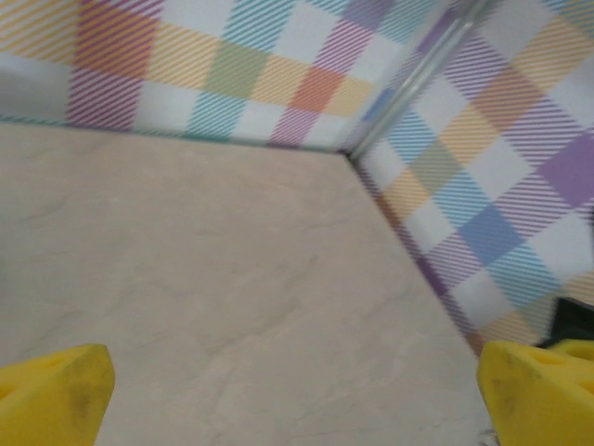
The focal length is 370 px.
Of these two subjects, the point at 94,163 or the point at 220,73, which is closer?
the point at 94,163

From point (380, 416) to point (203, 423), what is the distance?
0.23m

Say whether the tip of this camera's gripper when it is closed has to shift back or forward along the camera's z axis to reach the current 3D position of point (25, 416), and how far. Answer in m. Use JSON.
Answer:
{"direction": "back", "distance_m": 0.028}

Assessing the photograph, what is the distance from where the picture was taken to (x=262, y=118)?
0.67 metres

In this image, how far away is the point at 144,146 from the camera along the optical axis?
543mm

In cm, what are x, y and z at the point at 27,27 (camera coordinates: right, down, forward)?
(-29.2, -21.7, 39.9)

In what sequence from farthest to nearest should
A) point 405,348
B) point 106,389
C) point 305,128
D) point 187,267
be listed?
point 305,128 → point 405,348 → point 187,267 → point 106,389

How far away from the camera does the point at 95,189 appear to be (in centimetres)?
45.4

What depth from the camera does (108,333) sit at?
360 millimetres

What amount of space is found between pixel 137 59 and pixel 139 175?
0.15 meters

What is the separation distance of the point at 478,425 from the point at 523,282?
0.26m

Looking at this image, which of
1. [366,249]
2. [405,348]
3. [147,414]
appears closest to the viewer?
[147,414]

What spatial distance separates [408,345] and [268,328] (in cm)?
24.4

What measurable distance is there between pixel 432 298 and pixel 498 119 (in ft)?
1.14

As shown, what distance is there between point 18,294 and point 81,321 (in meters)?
0.06

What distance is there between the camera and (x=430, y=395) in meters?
0.52

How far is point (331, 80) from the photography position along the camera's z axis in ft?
2.21

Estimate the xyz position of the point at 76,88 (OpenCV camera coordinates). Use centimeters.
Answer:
(-28.3, -17.8, 47.4)

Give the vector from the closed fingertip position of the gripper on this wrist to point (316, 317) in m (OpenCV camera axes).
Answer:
(0.033, 0.094, 0.414)

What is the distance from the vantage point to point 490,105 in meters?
0.66

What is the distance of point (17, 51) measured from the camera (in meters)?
0.41

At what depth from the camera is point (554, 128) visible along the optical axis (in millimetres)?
593

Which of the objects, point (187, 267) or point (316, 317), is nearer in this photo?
point (187, 267)

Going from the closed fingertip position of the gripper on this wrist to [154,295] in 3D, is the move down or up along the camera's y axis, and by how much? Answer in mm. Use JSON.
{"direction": "down", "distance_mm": 45}

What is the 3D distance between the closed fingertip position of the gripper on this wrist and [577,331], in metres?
0.17

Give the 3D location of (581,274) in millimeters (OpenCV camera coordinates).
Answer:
(463, 80, 576)

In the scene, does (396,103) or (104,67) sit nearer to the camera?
(104,67)
